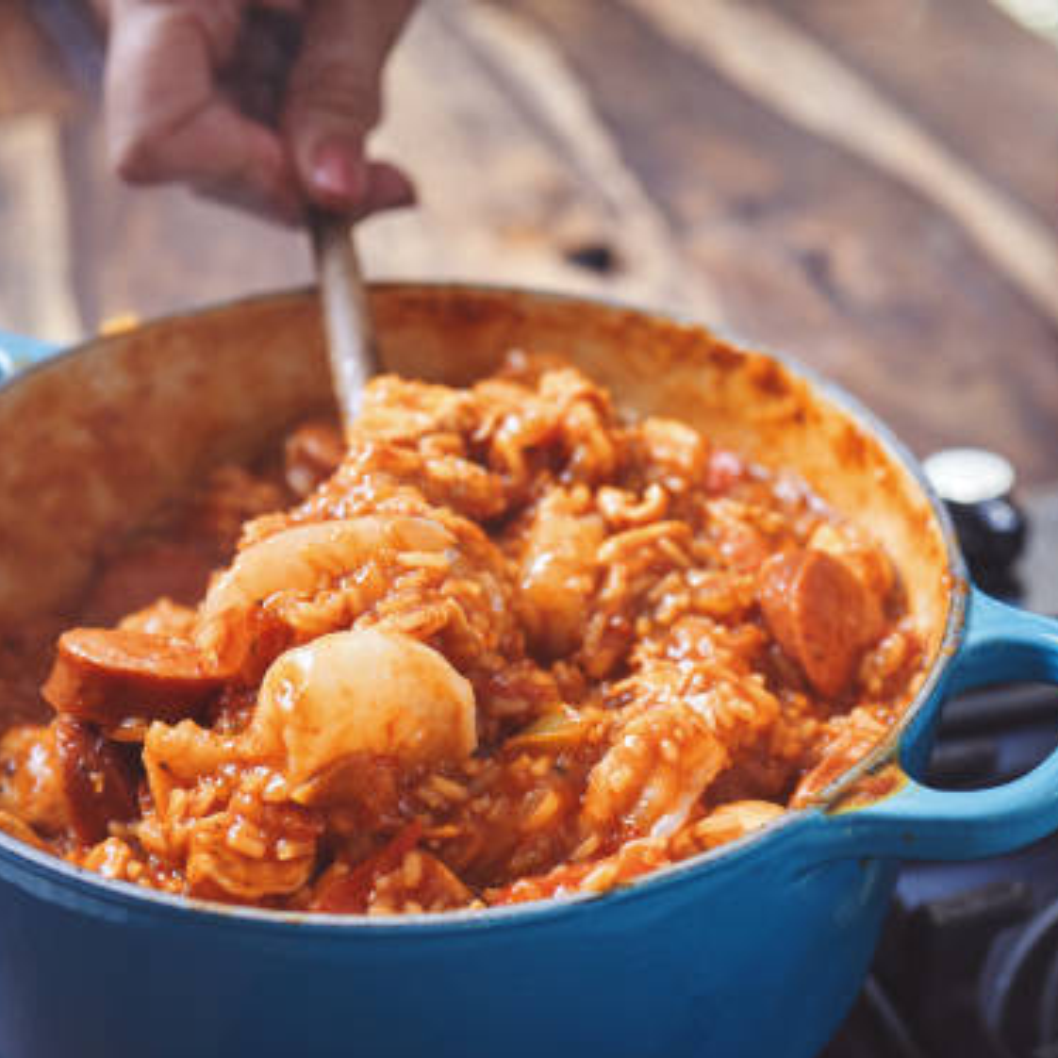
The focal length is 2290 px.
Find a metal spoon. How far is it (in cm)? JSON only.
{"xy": [343, 312], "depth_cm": 61.1}
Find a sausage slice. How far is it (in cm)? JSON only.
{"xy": [128, 677], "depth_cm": 49.9}
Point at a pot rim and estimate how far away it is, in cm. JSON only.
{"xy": [445, 917], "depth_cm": 42.5}
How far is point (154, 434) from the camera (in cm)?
62.6
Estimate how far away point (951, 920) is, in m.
0.540
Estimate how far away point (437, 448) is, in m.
0.569
